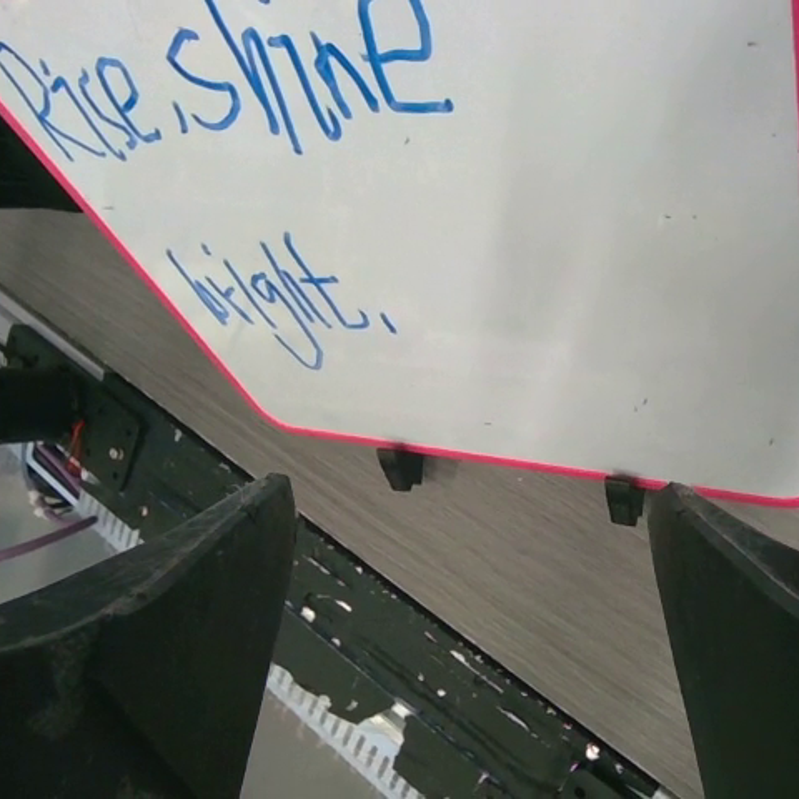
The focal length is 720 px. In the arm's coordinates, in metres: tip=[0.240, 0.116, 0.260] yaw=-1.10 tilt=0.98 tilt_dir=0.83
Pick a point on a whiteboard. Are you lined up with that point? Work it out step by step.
Whiteboard: at (623, 250)
Going straight down, the gripper lands at: (677, 453)
Offset right in the picture ~ 0.001 m
Offset up in the picture ~ 0.074 m
Picture right, in the arm's axes = (cos(yaw), sin(yaw)) = (cos(-1.10), sin(-1.10)) = (0.454, -0.891)
Picture up, in the arm's axes = (-sin(yaw), cos(yaw)) = (0.891, 0.454)
Move = offset right * picture right + offset up * picture up = 0.001 * (0.454, -0.891) + 0.074 * (0.891, 0.454) = (0.066, 0.033) m
Goal = tip + move = (0.240, 0.116) + (0.066, 0.033) = (0.306, 0.149) m
Length of the move = sqrt(0.066**2 + 0.033**2) = 0.074 m
Lined up (within 0.02 m)? 0.074 >= 0.02, so no
